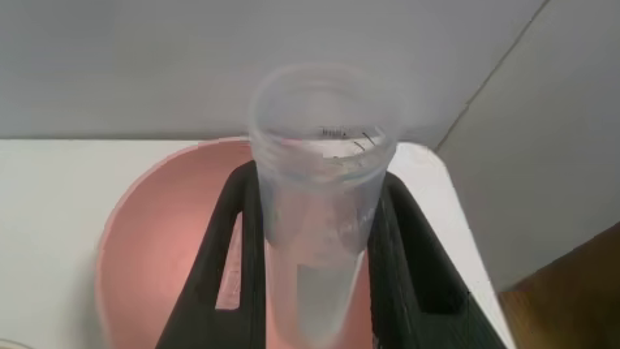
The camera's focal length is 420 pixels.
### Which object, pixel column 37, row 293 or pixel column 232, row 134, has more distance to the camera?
pixel column 232, row 134

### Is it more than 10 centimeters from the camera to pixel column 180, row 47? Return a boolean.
true

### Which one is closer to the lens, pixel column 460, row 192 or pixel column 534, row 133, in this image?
pixel column 534, row 133

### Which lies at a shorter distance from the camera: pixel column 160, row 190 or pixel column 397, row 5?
pixel column 160, row 190

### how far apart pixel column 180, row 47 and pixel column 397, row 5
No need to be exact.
13 centimeters

